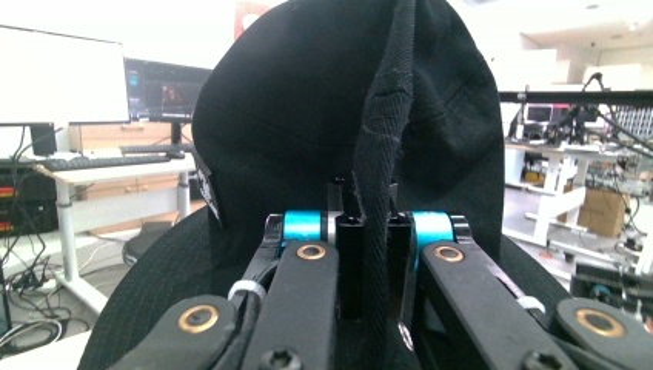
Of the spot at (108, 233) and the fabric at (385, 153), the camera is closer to the fabric at (385, 153).
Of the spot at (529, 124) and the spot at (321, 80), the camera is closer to the spot at (321, 80).
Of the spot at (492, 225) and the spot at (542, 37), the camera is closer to the spot at (492, 225).
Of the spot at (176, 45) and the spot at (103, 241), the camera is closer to the spot at (103, 241).
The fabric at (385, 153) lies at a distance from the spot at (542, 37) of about 5.68m.
